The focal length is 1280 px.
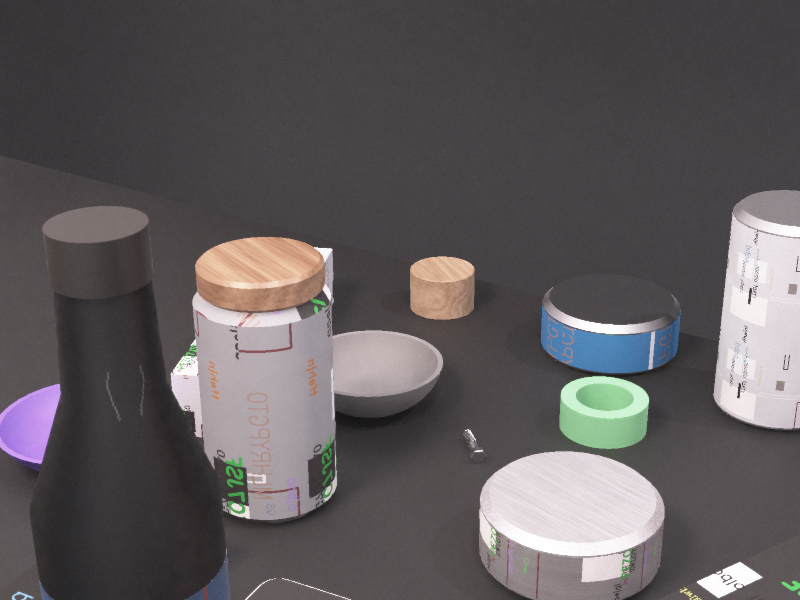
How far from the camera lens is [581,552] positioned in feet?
1.83

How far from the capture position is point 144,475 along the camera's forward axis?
0.38 metres

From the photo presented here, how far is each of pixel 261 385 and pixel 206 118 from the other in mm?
881

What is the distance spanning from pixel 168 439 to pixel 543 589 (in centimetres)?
24.1

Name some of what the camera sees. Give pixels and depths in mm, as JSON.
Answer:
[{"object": "cylinder", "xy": [442, 288], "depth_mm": 840}, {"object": "jar", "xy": [266, 376], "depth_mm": 596}]

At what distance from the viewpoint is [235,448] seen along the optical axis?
0.61 meters

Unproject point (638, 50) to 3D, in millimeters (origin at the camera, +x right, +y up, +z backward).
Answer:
(205, 215, -1102)

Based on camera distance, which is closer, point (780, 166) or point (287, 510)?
point (287, 510)

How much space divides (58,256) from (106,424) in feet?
0.17

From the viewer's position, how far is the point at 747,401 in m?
0.71

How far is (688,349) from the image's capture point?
80.8cm

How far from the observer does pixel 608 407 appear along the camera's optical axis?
73.3cm

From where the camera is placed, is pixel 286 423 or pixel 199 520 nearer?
pixel 199 520

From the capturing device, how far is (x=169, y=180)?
59.11 inches

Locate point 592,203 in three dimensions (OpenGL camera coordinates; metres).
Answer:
(0.177, 0.089, -1.181)

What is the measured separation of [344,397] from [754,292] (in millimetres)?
228

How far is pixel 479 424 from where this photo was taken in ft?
2.38

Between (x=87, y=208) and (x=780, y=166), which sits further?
(x=780, y=166)
